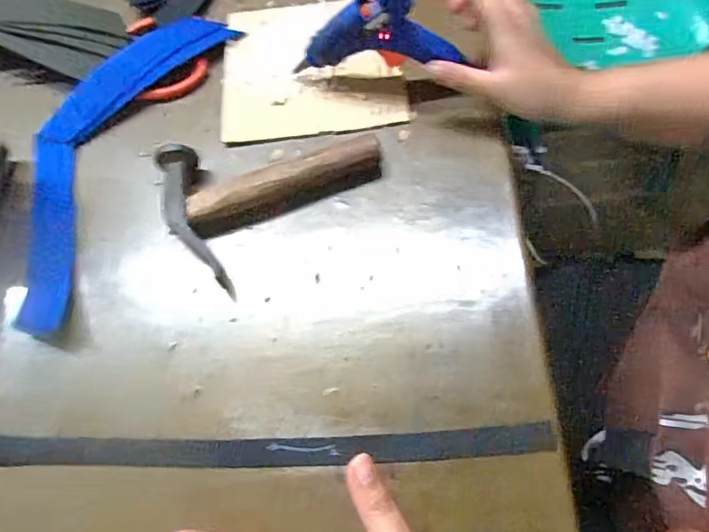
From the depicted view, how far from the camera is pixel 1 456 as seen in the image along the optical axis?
348mm

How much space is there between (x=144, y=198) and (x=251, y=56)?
6.48 inches

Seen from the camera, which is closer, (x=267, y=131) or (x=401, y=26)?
(x=401, y=26)

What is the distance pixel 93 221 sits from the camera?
433 mm

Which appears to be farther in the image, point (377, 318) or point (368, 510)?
point (377, 318)

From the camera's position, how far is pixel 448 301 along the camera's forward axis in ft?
1.199

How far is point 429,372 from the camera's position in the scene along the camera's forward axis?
345mm

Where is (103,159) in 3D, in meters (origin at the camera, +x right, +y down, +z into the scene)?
(-0.210, -0.089, 0.456)

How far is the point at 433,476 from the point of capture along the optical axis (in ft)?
1.037

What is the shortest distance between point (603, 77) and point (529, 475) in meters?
0.290

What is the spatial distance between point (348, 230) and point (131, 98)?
0.797 ft

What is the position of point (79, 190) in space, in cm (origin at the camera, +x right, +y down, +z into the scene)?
(-22.6, -6.2, 44.8)

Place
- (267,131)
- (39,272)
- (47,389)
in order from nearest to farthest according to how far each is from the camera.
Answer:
1. (47,389)
2. (39,272)
3. (267,131)

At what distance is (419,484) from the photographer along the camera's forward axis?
0.314 metres

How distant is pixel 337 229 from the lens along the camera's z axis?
0.395 metres

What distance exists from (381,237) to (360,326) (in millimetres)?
71

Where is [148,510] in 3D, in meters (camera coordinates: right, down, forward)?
(-0.126, 0.150, 0.331)

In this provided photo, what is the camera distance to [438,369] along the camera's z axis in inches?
13.57

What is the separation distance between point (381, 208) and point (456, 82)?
0.374ft

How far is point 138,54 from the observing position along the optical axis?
0.480 metres

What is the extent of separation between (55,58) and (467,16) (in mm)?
358

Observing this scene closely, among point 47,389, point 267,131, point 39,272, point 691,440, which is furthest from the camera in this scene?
point 267,131
